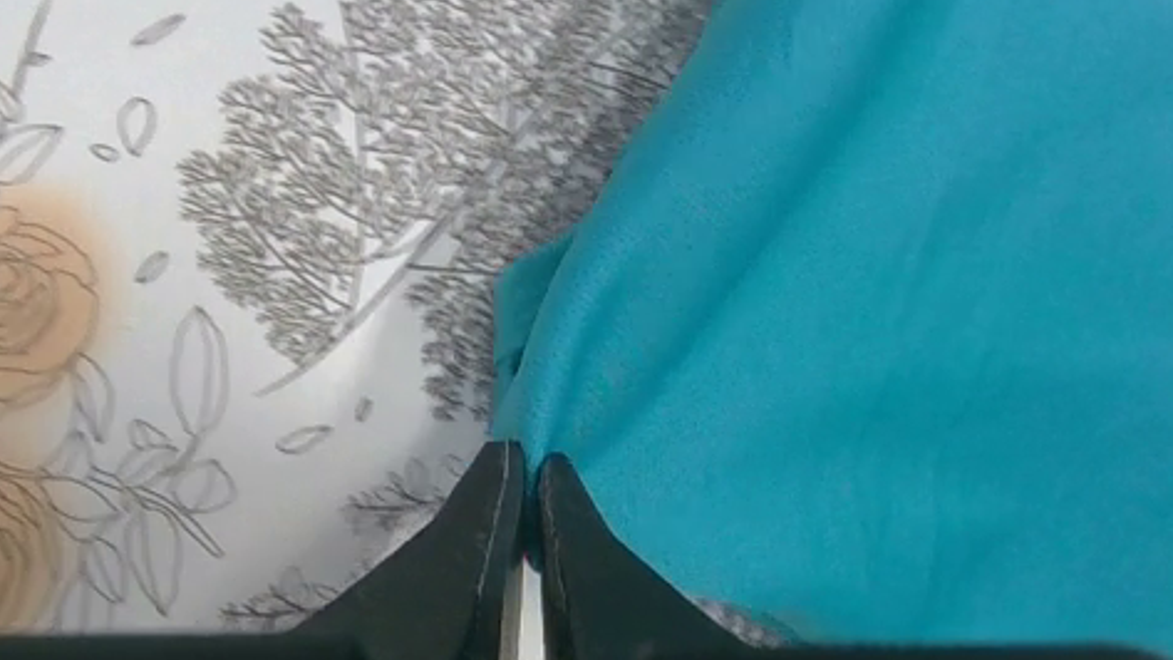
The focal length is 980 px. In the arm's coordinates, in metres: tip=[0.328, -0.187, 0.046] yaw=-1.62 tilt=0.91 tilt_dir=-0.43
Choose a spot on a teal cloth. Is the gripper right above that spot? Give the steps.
Teal cloth: at (951, 194)
Spot straight below the gripper: (455, 442)
Offset right in the picture ≈ 0.105 m
Offset up in the picture ≈ 0.047 m
Picture right, in the arm's axes = (cos(yaw), sin(yaw)) = (cos(-1.62), sin(-1.62)) = (-0.049, -0.999)
Picture up, in the arm's axes = (-sin(yaw), cos(yaw)) = (0.999, -0.049)
Move = offset right × picture right + offset up × picture up = 0.105 × (-0.049, -0.999) + 0.047 × (0.999, -0.049) = (0.042, -0.107) m
New position = tip + move = (0.328, -0.187) + (0.042, -0.107) = (0.370, -0.294) m
Distance to move = √(0.042² + (-0.107)²) = 0.115 m
Lined up (within 0.02 m)? 0.115 ≥ 0.02, so no
